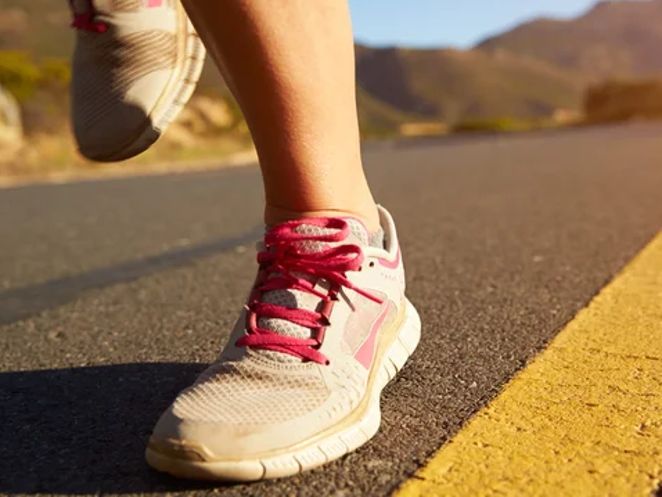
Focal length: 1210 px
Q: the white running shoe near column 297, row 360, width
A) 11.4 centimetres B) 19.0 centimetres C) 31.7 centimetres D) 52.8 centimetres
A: A
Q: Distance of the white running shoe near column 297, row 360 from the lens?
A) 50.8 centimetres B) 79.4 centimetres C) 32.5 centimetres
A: B
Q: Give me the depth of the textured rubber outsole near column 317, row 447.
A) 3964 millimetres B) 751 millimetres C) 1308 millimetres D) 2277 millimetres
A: B
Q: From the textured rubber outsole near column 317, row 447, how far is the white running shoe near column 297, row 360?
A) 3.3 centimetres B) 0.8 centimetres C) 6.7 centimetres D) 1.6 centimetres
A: C
